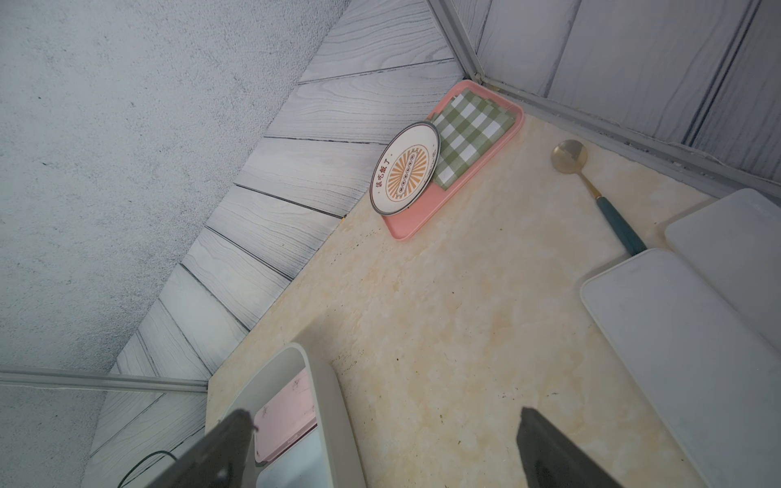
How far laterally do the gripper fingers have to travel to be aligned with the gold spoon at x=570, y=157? right: 25.2 centimetres
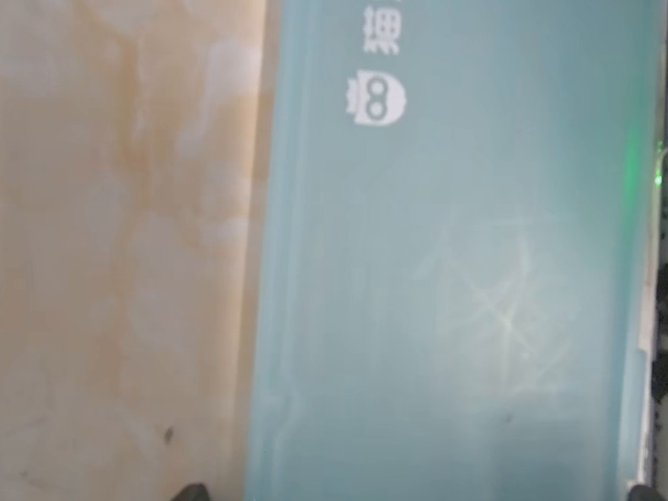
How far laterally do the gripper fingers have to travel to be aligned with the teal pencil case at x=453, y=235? right: 1.1 centimetres
